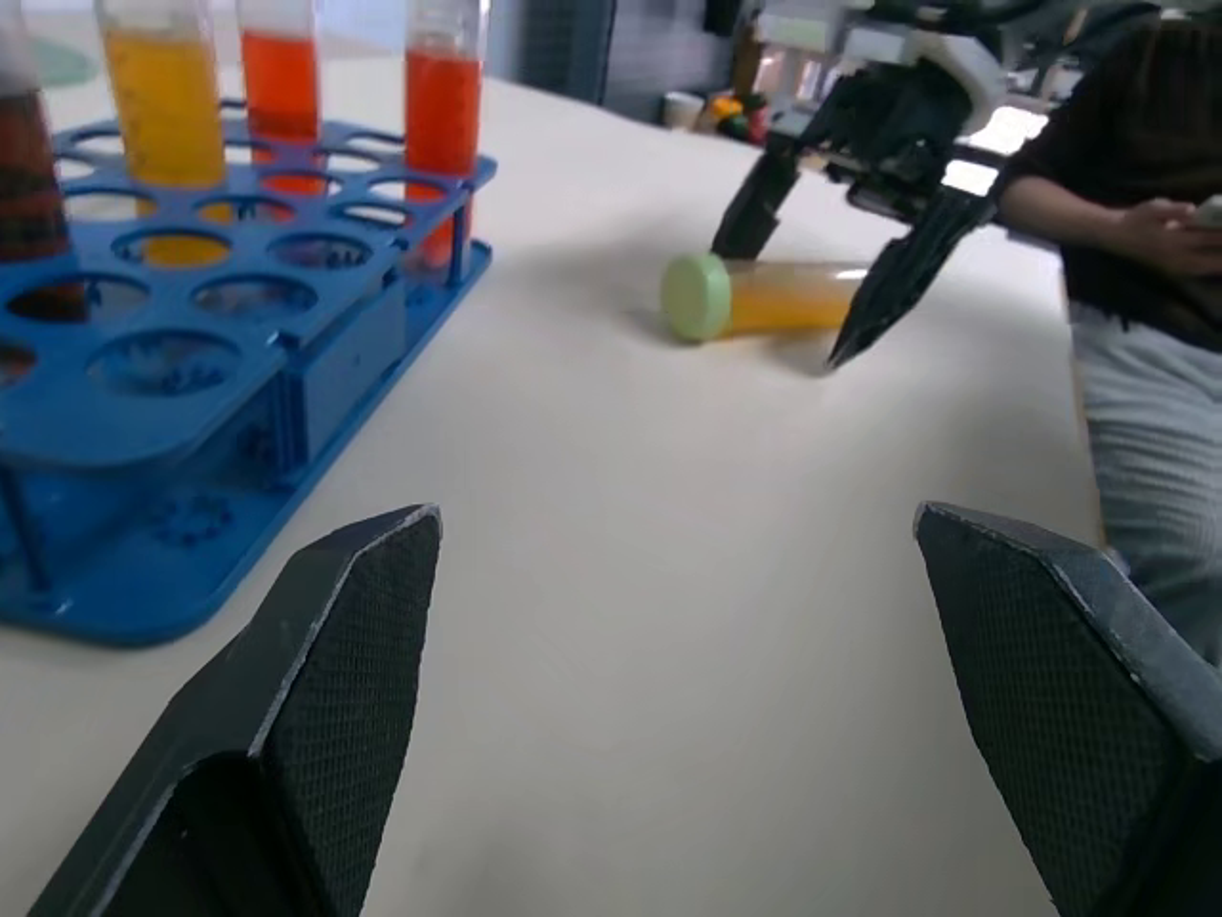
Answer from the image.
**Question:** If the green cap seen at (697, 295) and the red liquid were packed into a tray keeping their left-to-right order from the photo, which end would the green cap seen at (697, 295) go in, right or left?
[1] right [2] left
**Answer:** 1

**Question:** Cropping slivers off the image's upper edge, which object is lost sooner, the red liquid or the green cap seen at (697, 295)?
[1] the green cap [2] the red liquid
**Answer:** 2

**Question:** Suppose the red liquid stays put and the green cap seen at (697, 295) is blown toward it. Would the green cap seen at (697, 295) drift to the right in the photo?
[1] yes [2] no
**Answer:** 2

